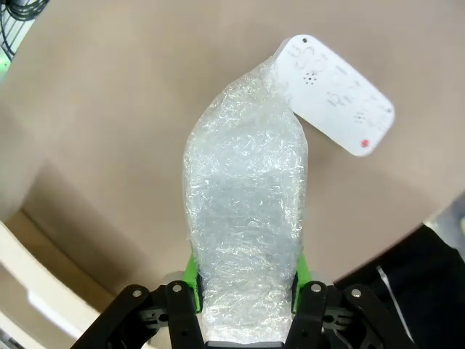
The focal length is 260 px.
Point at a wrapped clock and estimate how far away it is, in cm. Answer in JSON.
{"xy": [246, 218], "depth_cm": 11.6}
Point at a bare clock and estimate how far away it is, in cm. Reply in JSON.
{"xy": [336, 96], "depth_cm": 22.8}
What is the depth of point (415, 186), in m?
0.32
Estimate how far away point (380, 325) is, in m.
0.08
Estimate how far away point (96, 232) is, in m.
0.37
